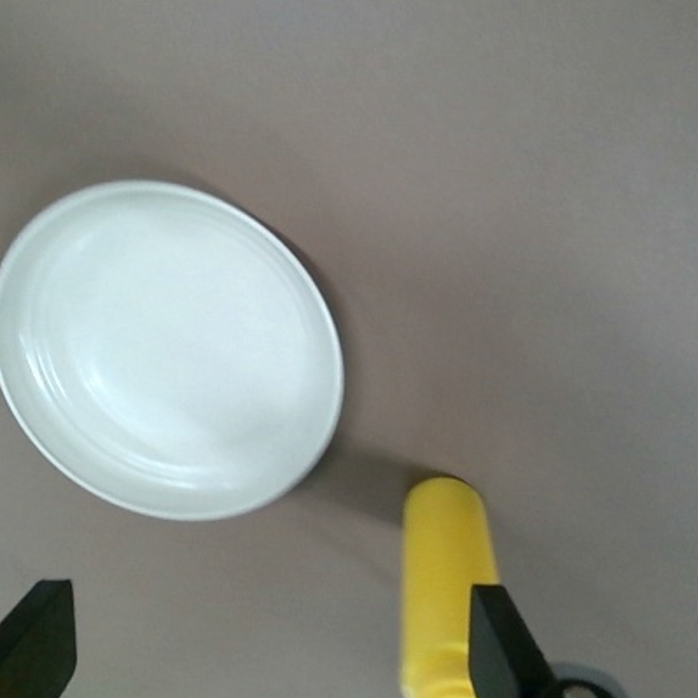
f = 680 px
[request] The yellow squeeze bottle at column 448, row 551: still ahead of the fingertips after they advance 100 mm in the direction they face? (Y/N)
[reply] Y.
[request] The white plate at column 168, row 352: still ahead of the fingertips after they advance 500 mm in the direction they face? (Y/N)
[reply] N.
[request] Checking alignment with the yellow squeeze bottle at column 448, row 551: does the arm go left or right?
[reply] right
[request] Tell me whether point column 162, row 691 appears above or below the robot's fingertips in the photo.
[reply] Below.
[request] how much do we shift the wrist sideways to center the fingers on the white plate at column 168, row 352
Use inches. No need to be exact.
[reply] left by 3
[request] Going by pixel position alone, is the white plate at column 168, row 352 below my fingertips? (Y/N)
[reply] N.
